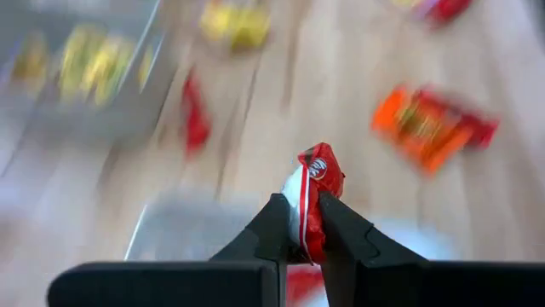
Prompt: Need the orange candy packet @ (424, 131)'s length. Answer in centimetres. Number only.
Response: 8.4

Prompt: How broad is the orange candy packet @ (424, 131)? Answer in centimetres. Number only.
Response: 5.6

Prompt: What's the camera's distance to the red candy packet @ (317, 177)? Answer in centimetres. Number only.
Response: 10.7

